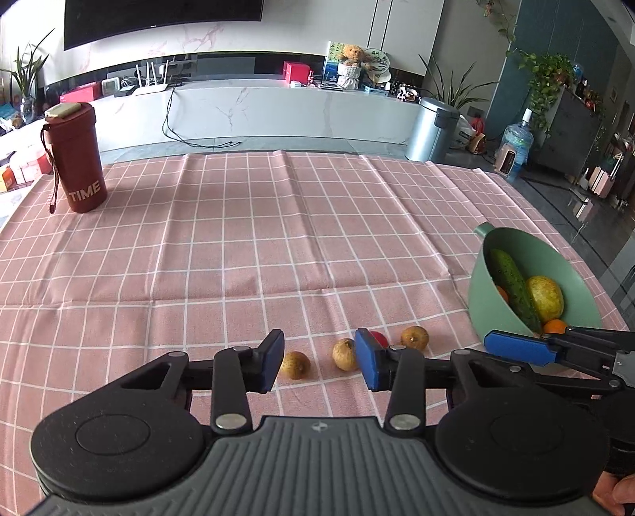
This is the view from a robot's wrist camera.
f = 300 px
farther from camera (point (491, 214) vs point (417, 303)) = point (491, 214)
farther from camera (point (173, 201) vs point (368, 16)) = point (368, 16)
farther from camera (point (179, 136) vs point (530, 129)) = point (530, 129)
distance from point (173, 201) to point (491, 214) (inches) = 22.5
